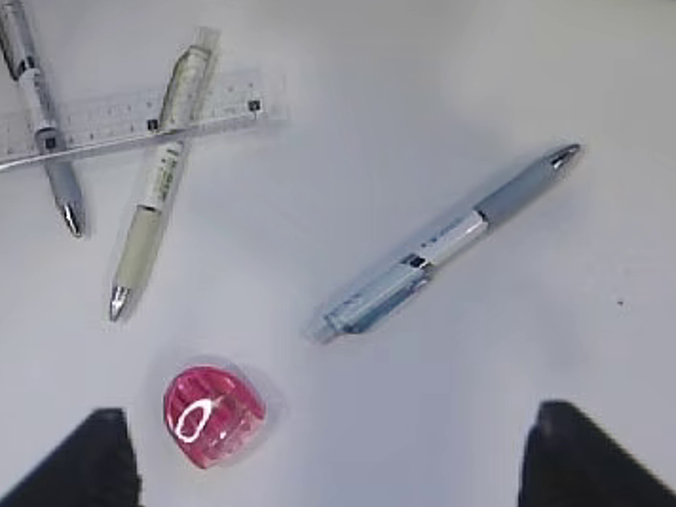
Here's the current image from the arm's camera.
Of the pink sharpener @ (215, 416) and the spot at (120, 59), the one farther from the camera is the spot at (120, 59).
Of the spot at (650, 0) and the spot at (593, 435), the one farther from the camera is the spot at (650, 0).
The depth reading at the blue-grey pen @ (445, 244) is 16.3 in.
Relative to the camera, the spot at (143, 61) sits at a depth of 18.2 in.
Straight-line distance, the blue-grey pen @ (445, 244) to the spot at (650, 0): 6.0 in.
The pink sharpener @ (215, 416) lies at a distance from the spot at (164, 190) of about 4.3 in.
